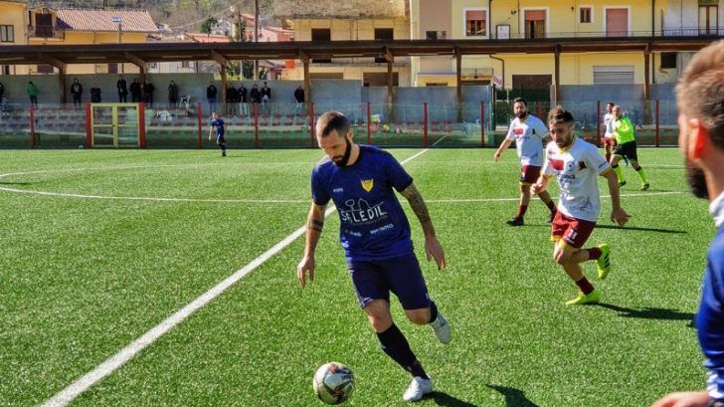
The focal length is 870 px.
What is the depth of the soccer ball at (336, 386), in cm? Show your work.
Endpoints: (333, 361), (333, 405)
Physical size ≈ 27.9 cm
Size in the image = 405 - 361 = 44 px
Distance from the camera = focal length · physical size / size in the image = 870 · 27.9 / 44 = 551.7 cm
